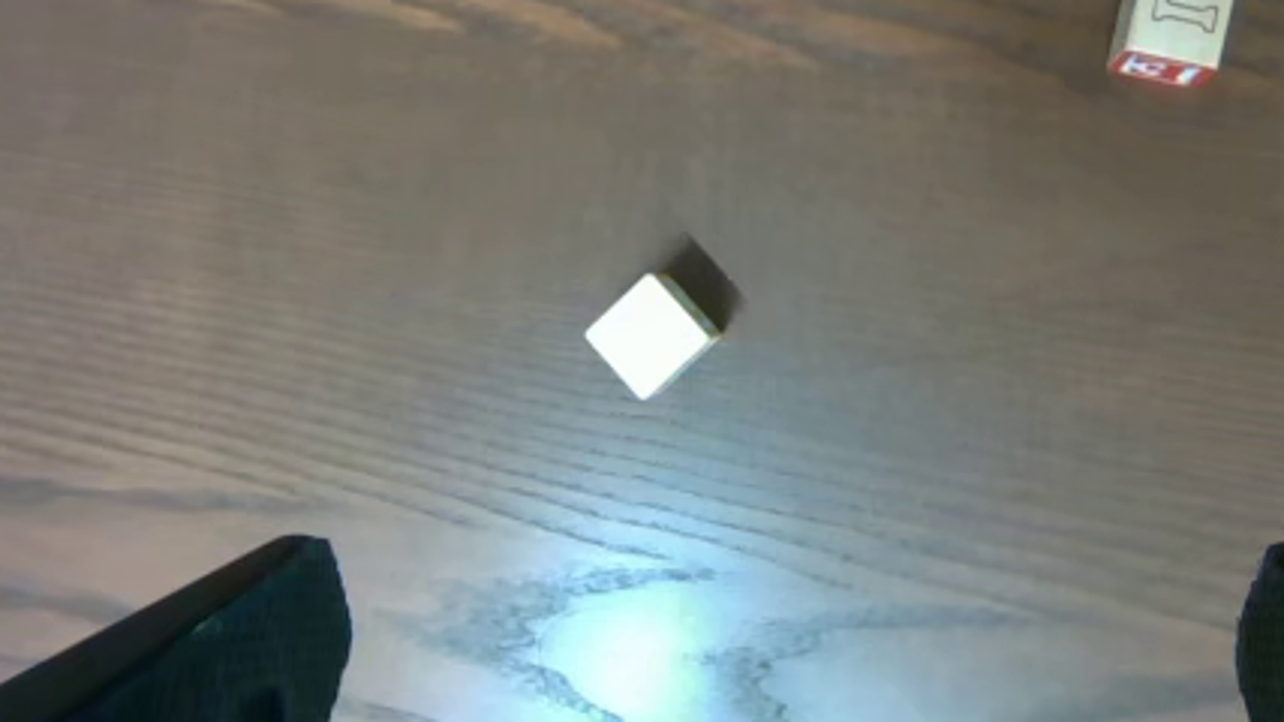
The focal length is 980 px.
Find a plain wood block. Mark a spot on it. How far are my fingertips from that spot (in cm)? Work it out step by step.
Where the fingertips would meet: at (773, 590), depth ≈ 9.5 cm
Plain wood block: at (651, 335), depth ≈ 31.9 cm
Ahead = object depth − fingertip depth = 31.9 − 9.5 = 22.4 cm
Right of the fingertips ≈ -4.2 cm
Down from the fingertips ≈ -0.4 cm
Distance = √(ahead² + right² + down²) = √(22.4² + (-4.2)² + (-0.4)²) = 22.8 cm
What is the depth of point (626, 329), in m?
0.320
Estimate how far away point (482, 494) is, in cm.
35.2
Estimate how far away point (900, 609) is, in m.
0.335
